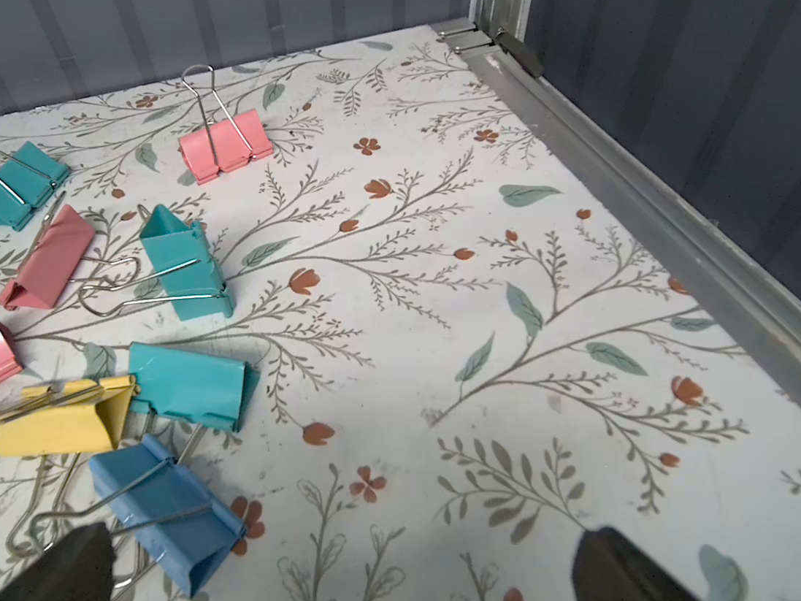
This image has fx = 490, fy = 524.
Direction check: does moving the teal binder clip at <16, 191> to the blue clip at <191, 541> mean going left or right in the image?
right
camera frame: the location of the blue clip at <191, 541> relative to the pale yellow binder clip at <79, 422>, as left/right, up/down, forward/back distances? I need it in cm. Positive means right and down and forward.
4.7, 3.0, -2.1
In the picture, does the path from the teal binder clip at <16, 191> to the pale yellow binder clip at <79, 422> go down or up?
down
